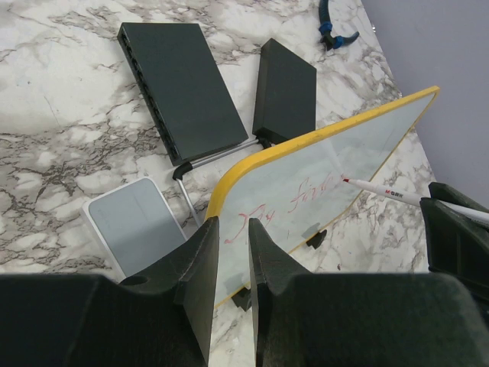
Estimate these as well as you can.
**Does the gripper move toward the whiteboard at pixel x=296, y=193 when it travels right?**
yes

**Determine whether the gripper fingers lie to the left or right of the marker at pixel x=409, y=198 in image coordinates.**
left

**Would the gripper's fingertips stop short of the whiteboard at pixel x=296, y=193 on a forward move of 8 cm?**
no

